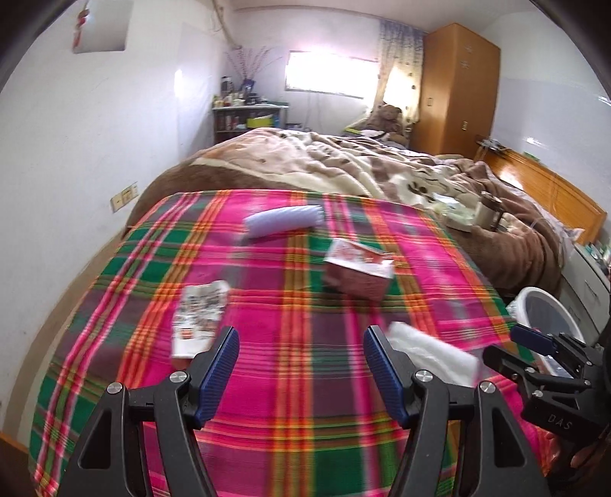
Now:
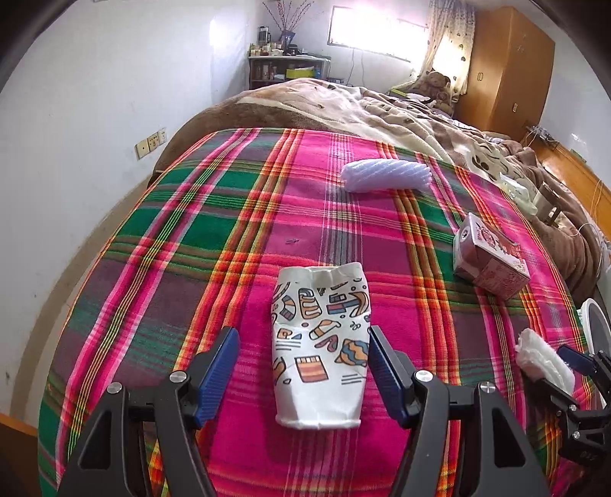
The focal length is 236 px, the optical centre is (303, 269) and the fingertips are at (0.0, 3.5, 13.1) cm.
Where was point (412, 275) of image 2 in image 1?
[282, 290]
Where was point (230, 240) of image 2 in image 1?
[166, 276]
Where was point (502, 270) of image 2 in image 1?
[359, 276]
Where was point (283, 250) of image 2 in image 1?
[195, 280]
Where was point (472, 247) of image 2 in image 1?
[326, 264]
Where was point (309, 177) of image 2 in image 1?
[224, 230]
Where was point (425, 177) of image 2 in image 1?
[315, 216]
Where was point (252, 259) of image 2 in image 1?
[177, 286]
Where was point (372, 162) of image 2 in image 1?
[272, 212]
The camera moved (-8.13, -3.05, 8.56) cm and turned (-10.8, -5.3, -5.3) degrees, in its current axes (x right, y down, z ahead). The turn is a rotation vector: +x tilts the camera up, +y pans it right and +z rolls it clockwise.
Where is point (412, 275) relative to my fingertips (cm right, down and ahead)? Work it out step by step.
Same point in image 1: (282, 290)
Lens distortion: too large to triangulate
Depth by eye: about 16.2 cm
Right of the camera: about 8.1 cm
Down from the camera: about 0.5 cm
Offset = (right, down, depth) - fingertips = (8.1, 0.5, 16.2) - (0.0, 3.5, 13.1) = (8.1, -3.0, 3.1) cm
If I closed now, would that point be between the fingertips? no
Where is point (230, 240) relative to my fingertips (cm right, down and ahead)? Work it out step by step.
Same point in image 1: (166, 276)
Lens distortion: too large to triangulate
Depth by eye: about 16.7 cm
Right of the camera = (x - centre x) * depth / focal length = (230 - 303) * 16.7 / 236 = -5.2 cm
Down from the camera = (y - centre y) * depth / focal length = (240 - 269) * 16.7 / 236 = -2.1 cm
Offset = (right, down, depth) - fingertips = (-5.2, -2.1, 16.7) - (0.0, 3.5, 13.1) = (-5.2, -5.6, 3.6) cm
If I closed now, would that point be between the fingertips? no
